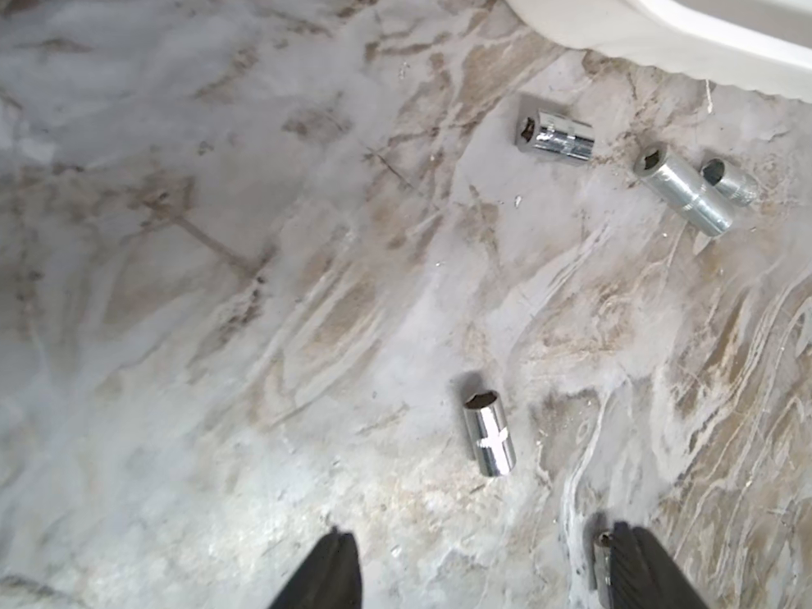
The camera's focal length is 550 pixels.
**Question:** Teleop check — nudging the hand 4 cm forward, would it still be short of the lone socket at x=491, y=437?
**Answer:** yep

**Question:** Check whether the end effector's approach axis comes within 2 cm of the lone socket at x=491, y=437.
**Answer:** nope

